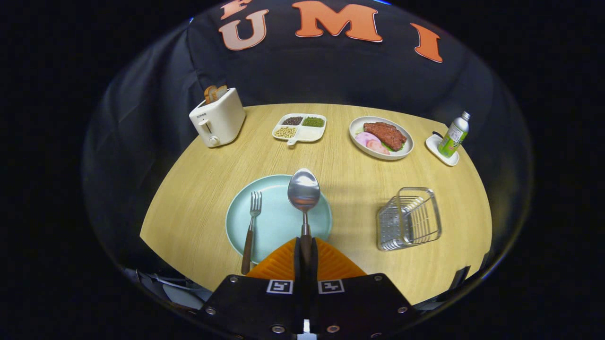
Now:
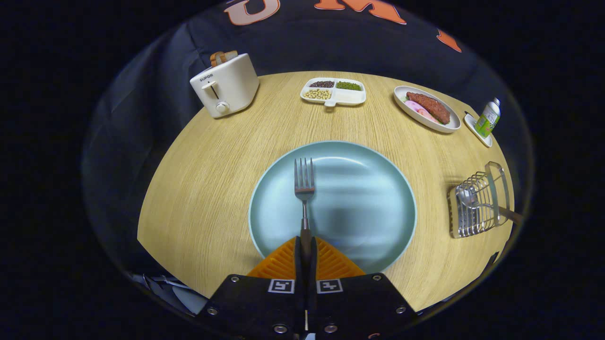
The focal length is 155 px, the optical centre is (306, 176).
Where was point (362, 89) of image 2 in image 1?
[323, 124]
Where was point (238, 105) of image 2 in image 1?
[226, 139]
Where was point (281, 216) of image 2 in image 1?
[246, 222]
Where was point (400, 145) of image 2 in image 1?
[340, 175]
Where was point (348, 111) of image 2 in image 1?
[306, 147]
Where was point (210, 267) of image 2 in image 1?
[198, 259]
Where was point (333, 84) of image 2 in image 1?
[301, 120]
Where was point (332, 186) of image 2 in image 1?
[279, 205]
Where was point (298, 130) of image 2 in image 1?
[265, 164]
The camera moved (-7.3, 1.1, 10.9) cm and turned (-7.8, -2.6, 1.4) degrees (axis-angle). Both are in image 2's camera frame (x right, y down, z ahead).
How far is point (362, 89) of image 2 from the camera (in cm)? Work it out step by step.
Same point in image 1: (323, 124)
Lens distortion: too large to triangulate
Depth ≈ 32.0 cm
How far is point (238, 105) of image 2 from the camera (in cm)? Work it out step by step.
Same point in image 1: (226, 139)
Lens distortion: too large to triangulate
Depth ≈ 31.7 cm
